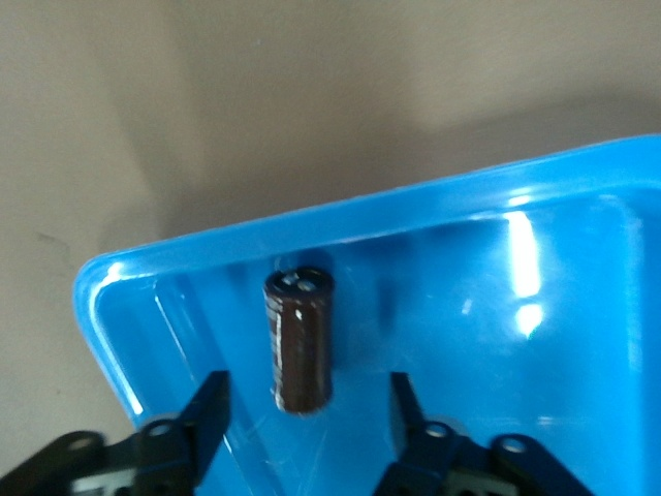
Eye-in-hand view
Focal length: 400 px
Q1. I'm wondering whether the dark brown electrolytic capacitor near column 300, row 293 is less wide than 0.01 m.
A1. No.

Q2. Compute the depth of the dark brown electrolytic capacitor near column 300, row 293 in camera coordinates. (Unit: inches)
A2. ~6.3 in.

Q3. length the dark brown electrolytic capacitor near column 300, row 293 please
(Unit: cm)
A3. ~6.5 cm.

